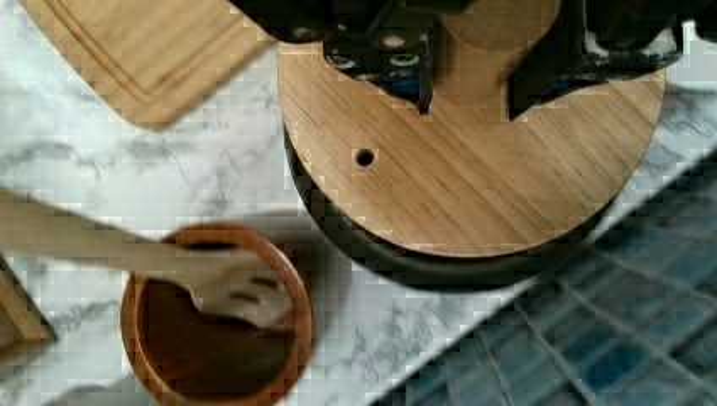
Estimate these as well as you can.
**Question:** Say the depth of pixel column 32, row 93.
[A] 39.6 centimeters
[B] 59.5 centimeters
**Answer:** A

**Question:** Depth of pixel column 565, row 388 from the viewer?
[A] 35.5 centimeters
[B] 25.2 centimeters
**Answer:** B

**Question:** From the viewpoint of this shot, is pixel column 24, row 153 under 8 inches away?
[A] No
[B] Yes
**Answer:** A

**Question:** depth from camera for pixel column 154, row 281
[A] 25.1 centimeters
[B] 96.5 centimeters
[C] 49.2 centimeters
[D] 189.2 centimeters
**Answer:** A

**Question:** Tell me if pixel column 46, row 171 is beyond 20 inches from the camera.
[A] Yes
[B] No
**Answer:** B

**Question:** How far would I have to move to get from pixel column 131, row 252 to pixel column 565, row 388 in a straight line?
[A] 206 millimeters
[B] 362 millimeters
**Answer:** A

